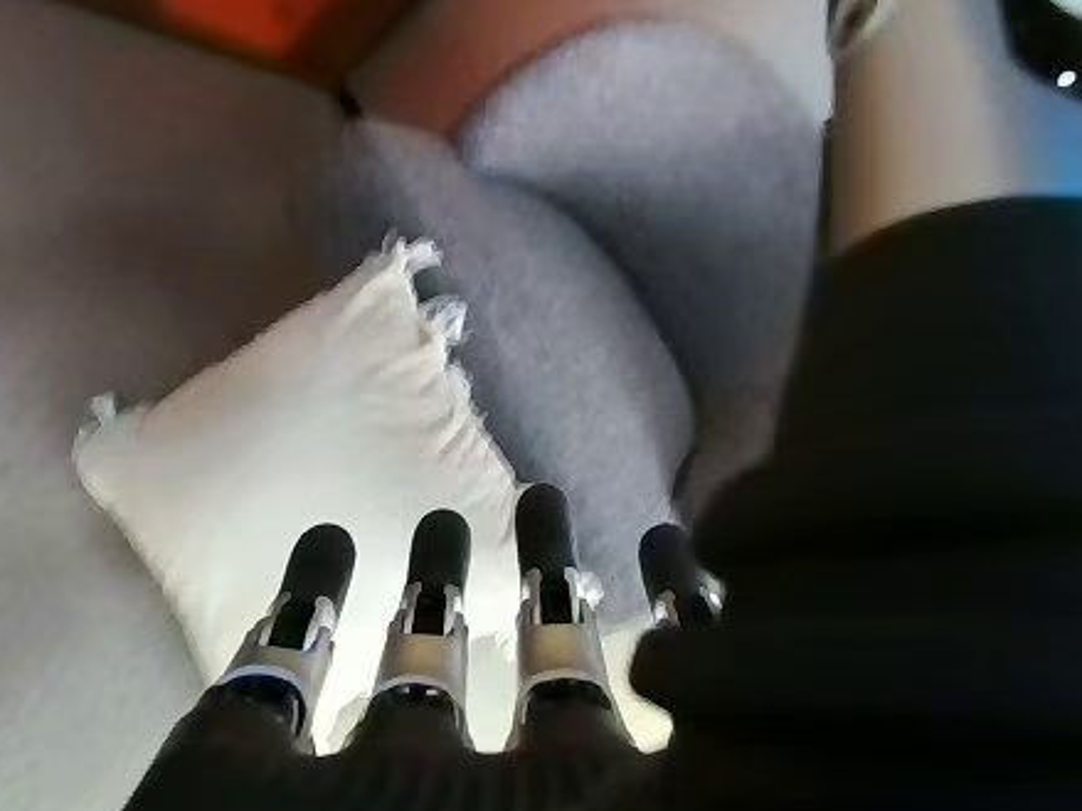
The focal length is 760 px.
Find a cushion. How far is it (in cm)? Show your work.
Pixel: (336, 420)
Edges: (171, 600), (482, 428)
Size in pixels = √((482 − 171)² + (600 − 428)²) = 355 px
Real size ≈ 32.5 cm
Depth = focal length × real size ÷ size in pixels = 760 × 32.5 ÷ 355 = 69.6 cm
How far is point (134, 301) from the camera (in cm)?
93.2
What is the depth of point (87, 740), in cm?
64.1
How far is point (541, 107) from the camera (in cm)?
96.3
